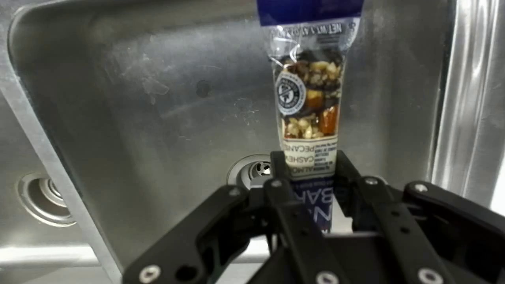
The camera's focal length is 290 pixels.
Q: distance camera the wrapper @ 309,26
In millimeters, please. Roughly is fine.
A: 116
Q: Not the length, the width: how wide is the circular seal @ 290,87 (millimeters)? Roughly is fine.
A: 14
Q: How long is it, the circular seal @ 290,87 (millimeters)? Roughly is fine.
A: 19
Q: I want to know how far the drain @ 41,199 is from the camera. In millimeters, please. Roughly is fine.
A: 530
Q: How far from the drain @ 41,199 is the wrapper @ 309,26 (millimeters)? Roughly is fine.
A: 607
